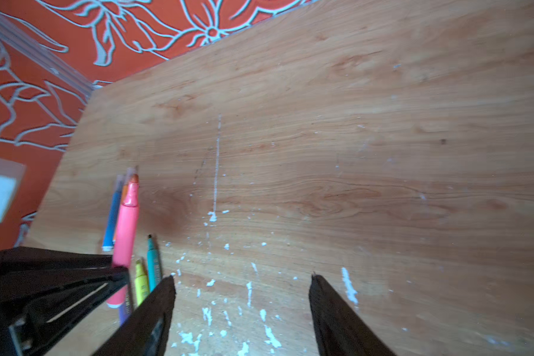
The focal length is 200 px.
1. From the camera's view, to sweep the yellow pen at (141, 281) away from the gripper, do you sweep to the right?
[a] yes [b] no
b
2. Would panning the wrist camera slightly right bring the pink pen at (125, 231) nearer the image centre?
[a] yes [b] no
b
